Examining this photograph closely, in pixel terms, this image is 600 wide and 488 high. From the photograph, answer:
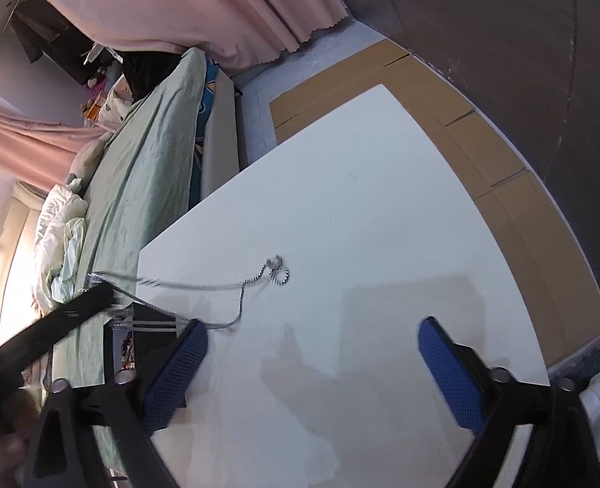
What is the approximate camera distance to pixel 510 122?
48.2 centimetres

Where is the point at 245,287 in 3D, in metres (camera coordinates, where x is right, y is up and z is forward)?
(-0.051, -0.041, 0.248)

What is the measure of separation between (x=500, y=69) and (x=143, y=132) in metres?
1.04

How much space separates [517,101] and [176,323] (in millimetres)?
781

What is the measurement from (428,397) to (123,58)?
76.34 inches

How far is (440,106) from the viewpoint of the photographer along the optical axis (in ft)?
2.28

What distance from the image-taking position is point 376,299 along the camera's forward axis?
176 millimetres

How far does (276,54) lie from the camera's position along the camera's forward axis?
1318 millimetres

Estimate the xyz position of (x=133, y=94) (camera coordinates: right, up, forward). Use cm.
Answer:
(-96.1, 84.9, 114.4)

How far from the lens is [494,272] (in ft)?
0.44

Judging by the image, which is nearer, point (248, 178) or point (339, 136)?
point (339, 136)

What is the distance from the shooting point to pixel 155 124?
0.73m

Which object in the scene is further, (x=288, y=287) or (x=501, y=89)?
(x=501, y=89)

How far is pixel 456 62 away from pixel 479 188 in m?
0.41

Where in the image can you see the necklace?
[241, 287]

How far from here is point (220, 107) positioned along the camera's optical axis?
1042mm

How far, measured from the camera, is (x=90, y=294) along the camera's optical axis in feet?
0.45

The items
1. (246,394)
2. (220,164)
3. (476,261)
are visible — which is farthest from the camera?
(220,164)
